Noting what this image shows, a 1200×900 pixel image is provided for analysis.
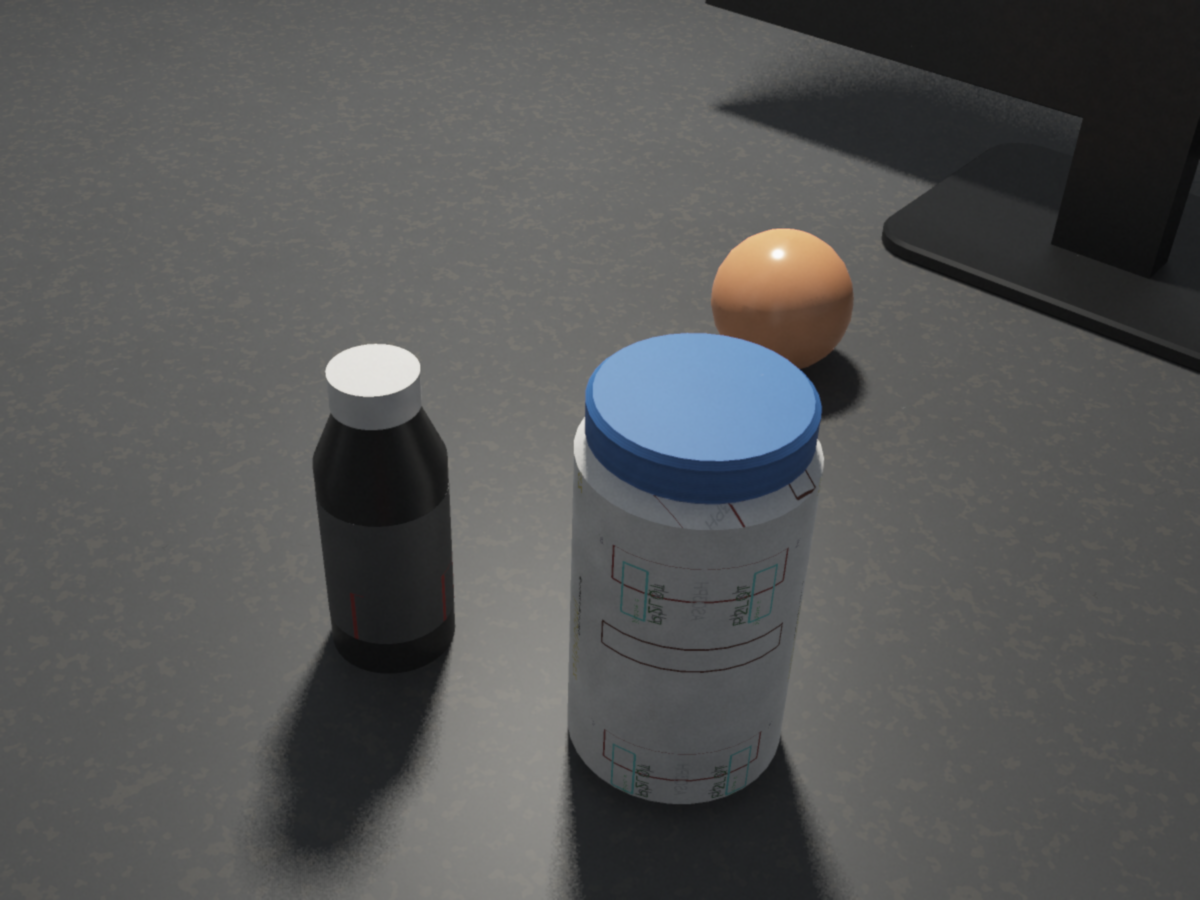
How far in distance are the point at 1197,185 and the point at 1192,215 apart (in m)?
0.07

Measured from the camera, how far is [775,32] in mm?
1017

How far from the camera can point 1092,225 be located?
72.8cm

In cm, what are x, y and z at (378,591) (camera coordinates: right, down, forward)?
(-7.5, 4.8, 47.3)

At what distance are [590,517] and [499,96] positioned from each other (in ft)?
1.88

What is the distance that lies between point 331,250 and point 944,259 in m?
0.33

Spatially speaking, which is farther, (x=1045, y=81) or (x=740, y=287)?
(x=1045, y=81)

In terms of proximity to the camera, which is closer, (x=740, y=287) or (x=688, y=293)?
(x=740, y=287)

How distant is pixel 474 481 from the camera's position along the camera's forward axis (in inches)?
23.08

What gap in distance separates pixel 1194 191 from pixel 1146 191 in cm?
15.1

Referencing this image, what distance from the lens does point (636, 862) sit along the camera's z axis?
0.44 m

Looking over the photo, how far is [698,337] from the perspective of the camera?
41.8cm

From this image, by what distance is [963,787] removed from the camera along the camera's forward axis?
1.522ft

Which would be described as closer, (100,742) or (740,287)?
(100,742)

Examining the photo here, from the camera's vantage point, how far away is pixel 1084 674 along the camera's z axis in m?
0.51

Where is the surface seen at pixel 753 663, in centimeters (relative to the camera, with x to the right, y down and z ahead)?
(4.6, 6.4, 41.6)

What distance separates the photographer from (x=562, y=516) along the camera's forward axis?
0.57 meters
